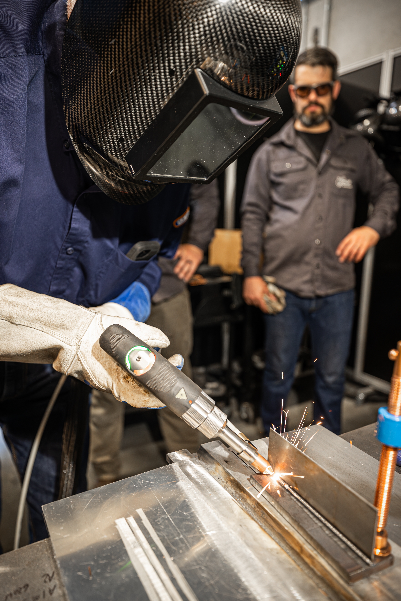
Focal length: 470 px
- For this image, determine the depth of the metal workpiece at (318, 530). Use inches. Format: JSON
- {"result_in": 23.2}
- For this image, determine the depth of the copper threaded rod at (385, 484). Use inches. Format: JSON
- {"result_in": 22.7}
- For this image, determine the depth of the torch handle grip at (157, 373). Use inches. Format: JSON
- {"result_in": 25.8}
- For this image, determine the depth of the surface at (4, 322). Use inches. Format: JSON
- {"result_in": 30.0}
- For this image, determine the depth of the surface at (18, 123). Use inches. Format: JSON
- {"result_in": 29.5}
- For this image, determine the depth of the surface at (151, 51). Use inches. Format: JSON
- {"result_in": 23.0}
